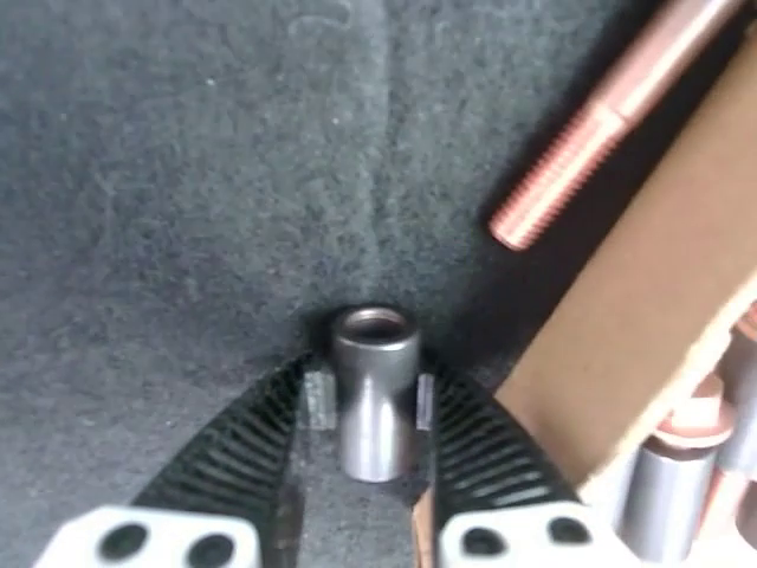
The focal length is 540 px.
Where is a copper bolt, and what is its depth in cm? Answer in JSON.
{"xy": [591, 131], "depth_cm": 11.8}
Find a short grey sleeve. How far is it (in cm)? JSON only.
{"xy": [375, 397], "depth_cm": 12.1}
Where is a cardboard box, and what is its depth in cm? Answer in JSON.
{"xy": [645, 308], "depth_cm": 11.5}
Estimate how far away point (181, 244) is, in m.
0.122
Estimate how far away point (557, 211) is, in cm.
13.2
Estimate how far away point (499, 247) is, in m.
0.134
